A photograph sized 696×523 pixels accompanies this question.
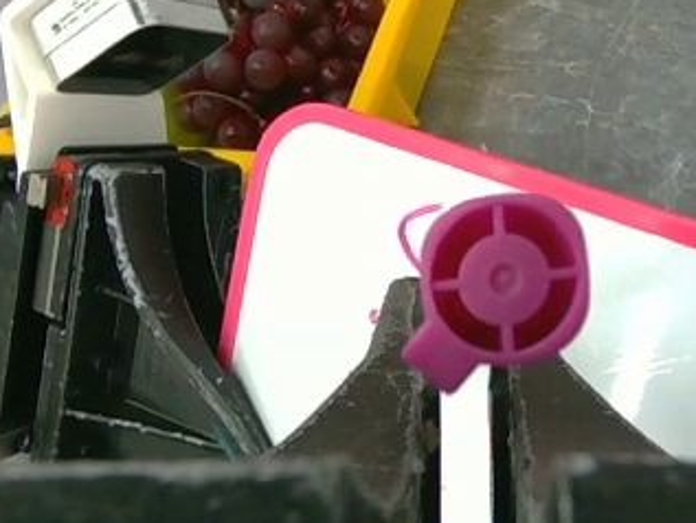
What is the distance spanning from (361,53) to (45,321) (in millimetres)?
240

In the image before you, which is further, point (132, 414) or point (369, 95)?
point (369, 95)

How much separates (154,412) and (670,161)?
9.83 inches

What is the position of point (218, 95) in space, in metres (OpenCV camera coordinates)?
(-0.065, -0.084, 0.445)

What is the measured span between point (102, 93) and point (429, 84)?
0.744 feet

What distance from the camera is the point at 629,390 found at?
0.193m

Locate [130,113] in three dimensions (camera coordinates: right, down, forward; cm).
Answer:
(-7.2, -5.0, 29.8)

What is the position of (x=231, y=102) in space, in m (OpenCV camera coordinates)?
(-0.059, -0.082, 0.451)

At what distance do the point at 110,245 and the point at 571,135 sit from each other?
0.775 feet

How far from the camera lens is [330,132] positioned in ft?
0.814

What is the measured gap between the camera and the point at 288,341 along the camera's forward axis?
26.3 centimetres

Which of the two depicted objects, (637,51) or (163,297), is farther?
(637,51)

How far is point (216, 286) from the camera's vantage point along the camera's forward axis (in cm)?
28.8

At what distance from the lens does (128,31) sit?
25.4 cm

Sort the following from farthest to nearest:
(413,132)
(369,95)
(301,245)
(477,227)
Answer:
(369,95)
(301,245)
(413,132)
(477,227)

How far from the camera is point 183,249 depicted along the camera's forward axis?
0.944 feet

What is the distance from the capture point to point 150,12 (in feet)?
0.830

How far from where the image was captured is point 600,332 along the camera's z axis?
197mm

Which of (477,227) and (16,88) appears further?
(16,88)

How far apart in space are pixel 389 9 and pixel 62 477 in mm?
405

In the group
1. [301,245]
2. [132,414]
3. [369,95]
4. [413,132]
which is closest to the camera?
[413,132]

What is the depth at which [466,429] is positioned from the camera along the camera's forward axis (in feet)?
0.701

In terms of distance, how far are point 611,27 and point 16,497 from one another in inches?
17.49
